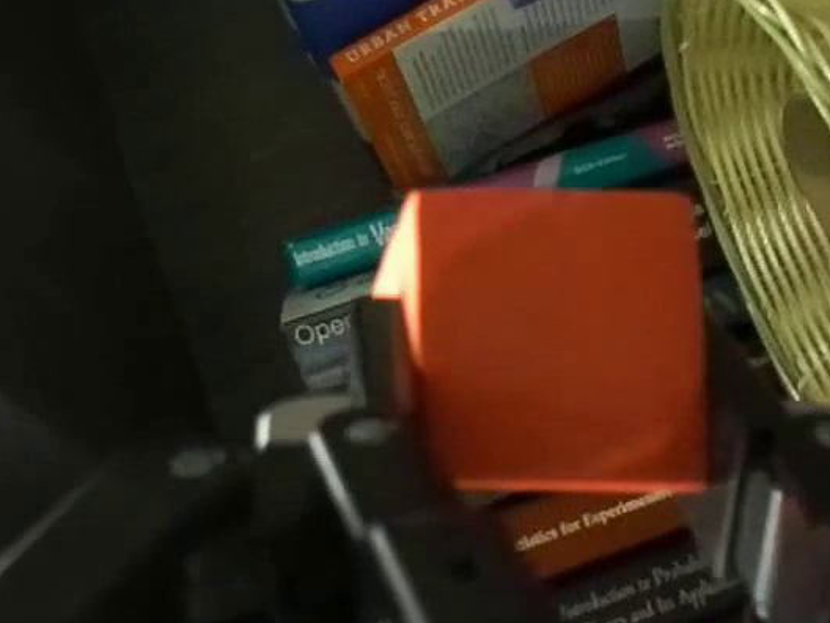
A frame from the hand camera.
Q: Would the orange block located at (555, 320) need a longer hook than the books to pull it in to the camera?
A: no
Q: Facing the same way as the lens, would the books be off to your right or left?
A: right
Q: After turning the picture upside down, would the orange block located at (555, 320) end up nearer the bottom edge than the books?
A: yes
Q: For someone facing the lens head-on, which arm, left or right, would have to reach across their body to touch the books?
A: right
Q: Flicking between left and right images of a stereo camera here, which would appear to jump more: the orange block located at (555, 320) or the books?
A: the orange block
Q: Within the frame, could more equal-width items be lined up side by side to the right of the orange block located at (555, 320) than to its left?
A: no
